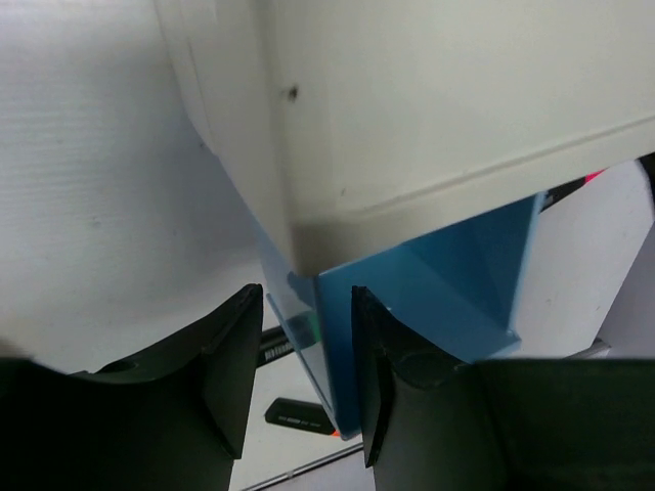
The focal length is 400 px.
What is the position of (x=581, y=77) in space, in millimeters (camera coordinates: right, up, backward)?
(58, 38, -88)

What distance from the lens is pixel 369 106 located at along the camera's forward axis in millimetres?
69

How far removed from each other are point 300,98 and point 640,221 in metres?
0.55

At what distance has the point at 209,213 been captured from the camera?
9.42 inches

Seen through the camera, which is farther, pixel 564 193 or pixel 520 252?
pixel 564 193

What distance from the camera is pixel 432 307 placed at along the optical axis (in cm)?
16.6

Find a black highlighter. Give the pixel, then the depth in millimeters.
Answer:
(273, 351), 299 millimeters

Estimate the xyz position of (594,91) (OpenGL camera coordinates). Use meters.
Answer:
(0.063, 0.037, -0.092)

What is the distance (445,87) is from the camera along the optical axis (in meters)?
0.07

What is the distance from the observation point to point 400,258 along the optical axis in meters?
0.19

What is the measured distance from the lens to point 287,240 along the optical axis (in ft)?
0.26

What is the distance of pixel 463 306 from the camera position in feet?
0.54

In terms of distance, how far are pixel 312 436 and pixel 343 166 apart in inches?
15.03

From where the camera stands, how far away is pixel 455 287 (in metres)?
0.17

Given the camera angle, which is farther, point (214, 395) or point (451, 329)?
point (451, 329)

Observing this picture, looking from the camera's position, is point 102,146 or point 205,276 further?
point 205,276

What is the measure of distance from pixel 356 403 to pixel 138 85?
17.5 centimetres
